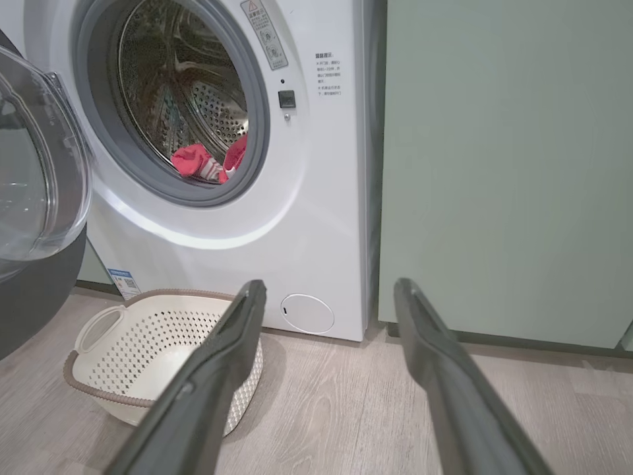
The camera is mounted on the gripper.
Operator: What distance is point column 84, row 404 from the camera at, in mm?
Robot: 642 millimetres
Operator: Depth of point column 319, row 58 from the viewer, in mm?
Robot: 423 millimetres
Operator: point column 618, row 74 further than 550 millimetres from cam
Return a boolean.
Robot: false
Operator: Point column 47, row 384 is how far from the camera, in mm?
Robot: 700 millimetres
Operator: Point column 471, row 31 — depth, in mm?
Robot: 377 millimetres
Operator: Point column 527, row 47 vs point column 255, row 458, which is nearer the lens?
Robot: point column 527, row 47
